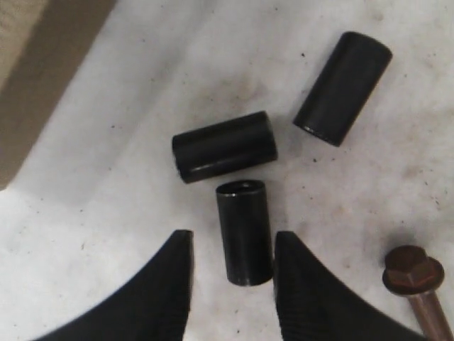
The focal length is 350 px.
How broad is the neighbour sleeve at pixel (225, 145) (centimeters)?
1.8 cm.
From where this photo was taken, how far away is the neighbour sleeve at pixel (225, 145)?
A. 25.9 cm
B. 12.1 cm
B. 12.1 cm
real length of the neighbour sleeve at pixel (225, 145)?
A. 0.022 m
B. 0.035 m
B. 0.035 m
